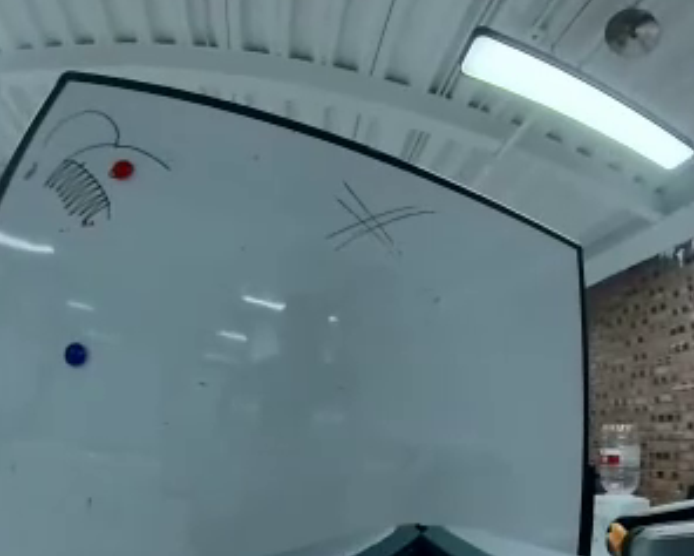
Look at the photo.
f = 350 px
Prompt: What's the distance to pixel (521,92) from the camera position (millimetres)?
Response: 1262 millimeters.

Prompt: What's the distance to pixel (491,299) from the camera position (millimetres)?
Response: 667 millimeters.

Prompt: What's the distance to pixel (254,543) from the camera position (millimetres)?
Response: 405 millimeters.

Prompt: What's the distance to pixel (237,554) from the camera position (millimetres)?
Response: 394 millimeters.

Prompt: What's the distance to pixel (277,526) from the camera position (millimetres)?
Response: 422 millimeters.

